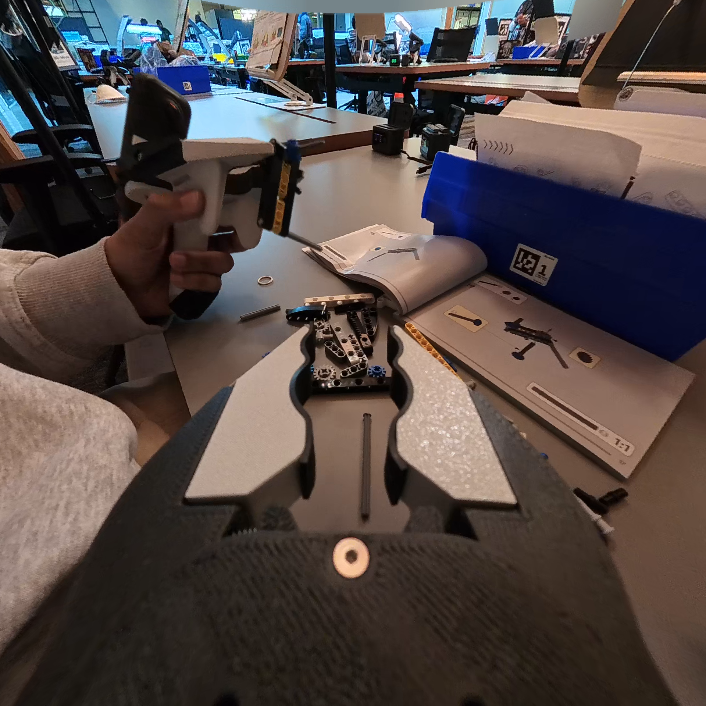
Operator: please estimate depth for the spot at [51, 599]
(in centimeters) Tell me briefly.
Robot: From where the picture was taken, the spot at [51, 599] is about 10.8 cm away.
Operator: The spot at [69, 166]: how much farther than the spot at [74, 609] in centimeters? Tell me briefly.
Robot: The extra depth of the spot at [69, 166] over the spot at [74, 609] is 57.5 cm.
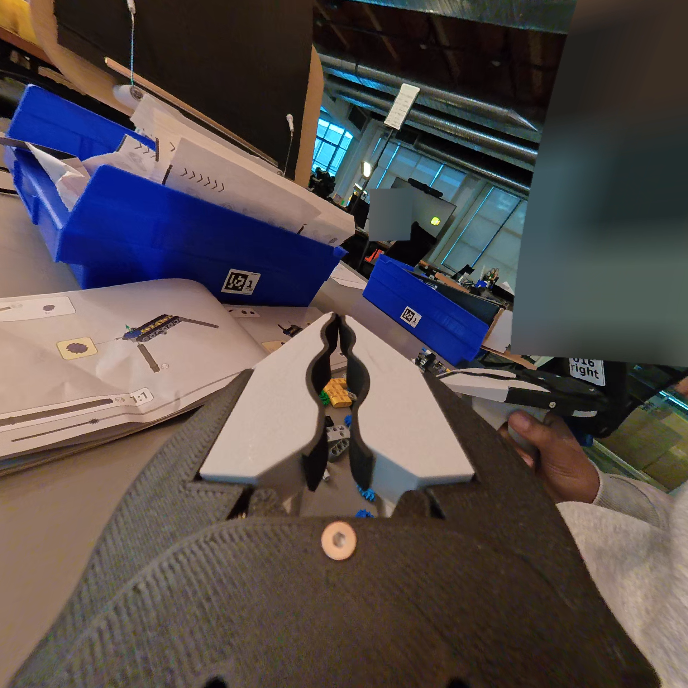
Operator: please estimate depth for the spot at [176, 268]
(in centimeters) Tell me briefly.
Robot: From where the picture was taken, the spot at [176, 268] is about 26.2 cm away.
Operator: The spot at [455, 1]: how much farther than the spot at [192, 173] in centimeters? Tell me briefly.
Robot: The extra depth of the spot at [455, 1] over the spot at [192, 173] is 219.9 cm.
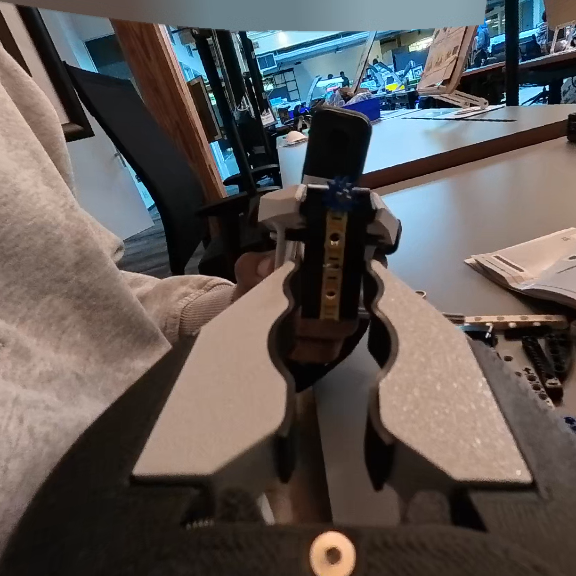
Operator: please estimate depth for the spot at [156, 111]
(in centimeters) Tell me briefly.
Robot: From where the picture was taken, the spot at [156, 111] is about 177.6 cm away.
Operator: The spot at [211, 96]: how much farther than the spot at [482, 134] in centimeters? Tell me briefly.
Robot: The extra depth of the spot at [211, 96] over the spot at [482, 134] is 128.3 cm.
